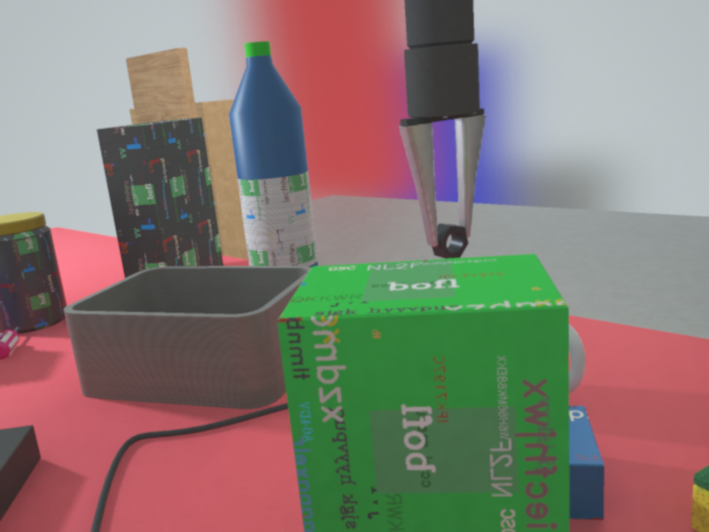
**Question:** Estimate the true distance between the point at (451,113) and the bottle at (271,166).
**Answer:** 26.8cm

**Question:** Is the bin at (185,341) located more distant from the camera compared to the point at (300,427)?
**Answer:** yes

**Question:** Can you tell how far the bottle at (271,166) is from the camera?
**Answer:** 76.4cm

**Question:** Which sits closer to the camera, the point at (234,115) or the point at (574,504), in this frame?
**Answer:** the point at (574,504)

**Question:** What's nearer the camera in this picture, the point at (18,228) or the point at (301,463)?
**Answer:** the point at (301,463)

**Question:** Note to self: check how much farther the box at (160,194) is from the camera than the point at (331,405).
**Answer:** 62.2cm

**Question:** What is the depth value of the point at (451,113)?
**Answer:** 56.9cm

